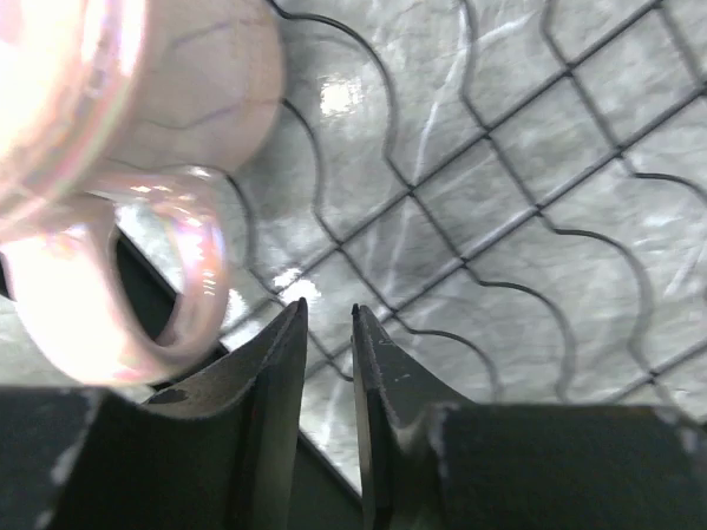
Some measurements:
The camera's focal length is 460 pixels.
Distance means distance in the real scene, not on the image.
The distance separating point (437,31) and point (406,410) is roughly 167 mm.
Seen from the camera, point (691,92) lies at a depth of 191 mm.
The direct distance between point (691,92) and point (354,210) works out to 148 mm.
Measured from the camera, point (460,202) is 204 mm away.
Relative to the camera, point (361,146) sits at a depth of 199 mm.
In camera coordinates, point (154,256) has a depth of 215 mm.
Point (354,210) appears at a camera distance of 207 mm.
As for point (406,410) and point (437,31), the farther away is point (437,31).
